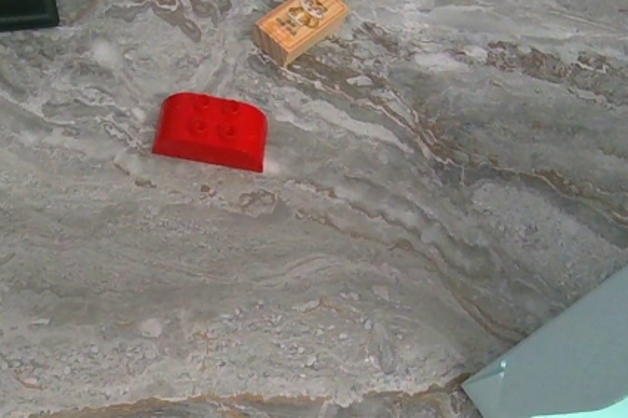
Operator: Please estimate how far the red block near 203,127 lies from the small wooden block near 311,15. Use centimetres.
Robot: 11.7 centimetres
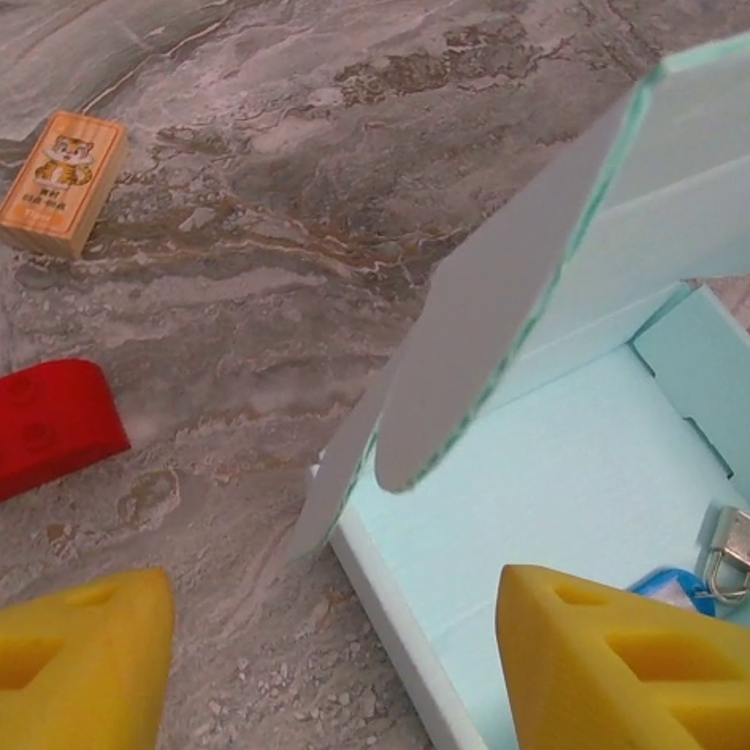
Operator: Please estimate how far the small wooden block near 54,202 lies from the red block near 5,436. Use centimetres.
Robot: 9.4 centimetres
